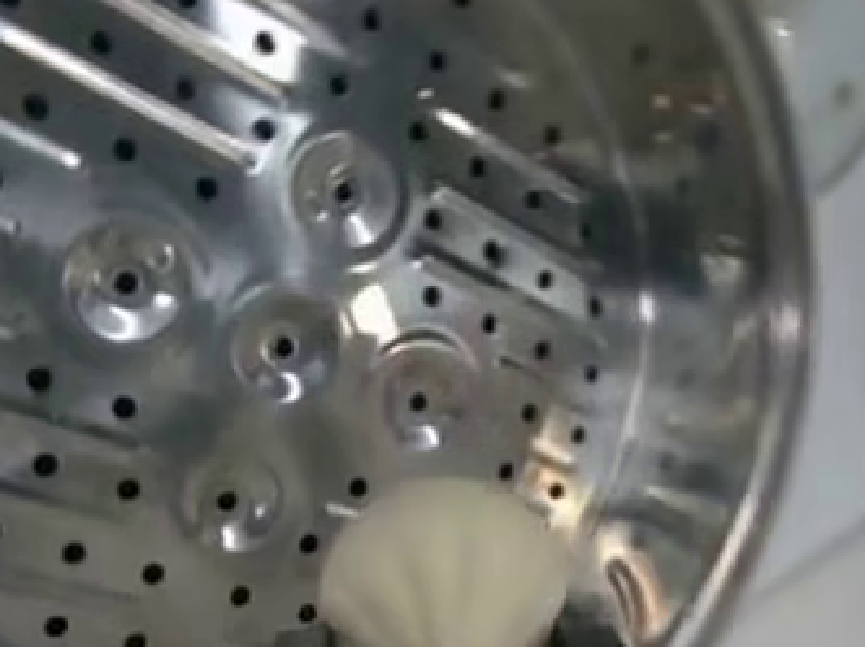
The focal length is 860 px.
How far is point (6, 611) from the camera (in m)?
0.248
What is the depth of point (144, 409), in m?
0.255
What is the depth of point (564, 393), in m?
0.317
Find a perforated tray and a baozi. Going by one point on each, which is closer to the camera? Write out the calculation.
Perforated tray: pixel (66, 370), depth ≈ 24.3 cm
Baozi: pixel (435, 596), depth ≈ 21.4 cm
Depths: 21.4 < 24.3
Closer: baozi
